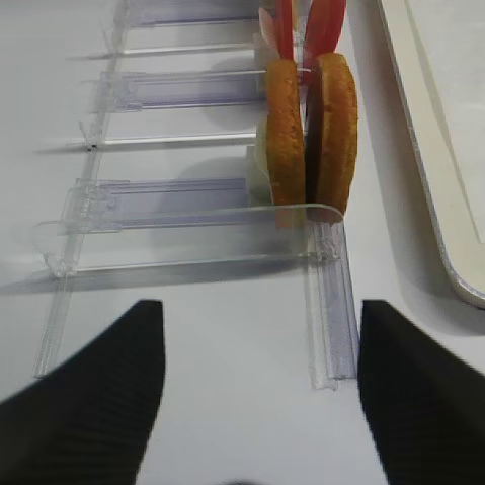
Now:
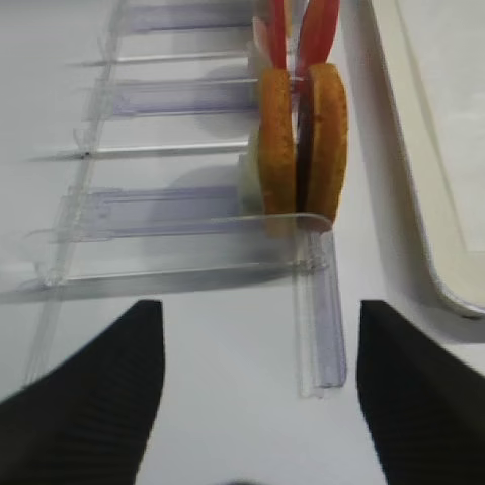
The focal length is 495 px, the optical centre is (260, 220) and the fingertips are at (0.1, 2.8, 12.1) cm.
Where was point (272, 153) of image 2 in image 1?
[281, 143]
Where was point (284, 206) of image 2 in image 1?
[293, 197]
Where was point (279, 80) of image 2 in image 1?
[287, 70]
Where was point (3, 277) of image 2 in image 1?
[11, 269]
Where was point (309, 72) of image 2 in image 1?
[317, 62]
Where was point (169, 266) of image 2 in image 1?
[178, 258]
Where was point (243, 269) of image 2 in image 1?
[253, 261]
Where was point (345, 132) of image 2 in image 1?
[355, 122]
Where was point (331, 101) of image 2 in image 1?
[341, 91]
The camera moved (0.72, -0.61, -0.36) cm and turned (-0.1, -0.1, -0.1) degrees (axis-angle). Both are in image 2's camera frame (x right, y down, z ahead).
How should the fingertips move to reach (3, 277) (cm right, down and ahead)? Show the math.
In image 1: (11, 269)
Lens distortion: small
With the camera's turn undone = (11, 269) rotated by (0.1, 0.1, 0.1) degrees = (12, 268)
Disparity in x = 12 - 3 = 9 px, too small to triangulate
Depth by eye ≈ 32.6 cm
Right of the camera ≈ -16.7 cm
Down from the camera ≈ 3.8 cm
From the fingertips = (right, down, depth) - fingertips = (-16.7, 3.8, 32.6) - (0.1, 2.8, 12.1) = (-16.8, 1.0, 20.5) cm
Would the fingertips close on that exact spot? no
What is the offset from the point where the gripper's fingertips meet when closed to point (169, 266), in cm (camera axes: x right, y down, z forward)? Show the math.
In image 1: (178, 258)
Lens distortion: small
With the camera's turn undone = (178, 258) rotated by (0.1, 0.1, 0.1) degrees = (179, 257)
Disparity in x = 179 - 169 = 10 px
Pixels from centre = 179 - 260 = -81 px
Depth = (focal length · move right - pixels from centre · move ahead) / disparity = (495 · 0.72 - (-81) · (-0.36)) / 10 = (356.4 - 29.16) / 10 = 327.24 / 10 = 32.7 cm
Right of the camera = (x - centre x) · depth / focal length = (169 - 260) · 32.7 / 495 = -6.0 cm
Down from the camera = (y - centre y) · depth / focal length = (266 - 220) · 32.7 / 495 = 3.0 cm
From the fingertips = (right, down, depth) - fingertips = (-6.0, 3.0, 32.7) - (0.1, 2.8, 12.1) = (-6.1, 0.2, 20.6) cm
Would the fingertips close on that exact spot? no
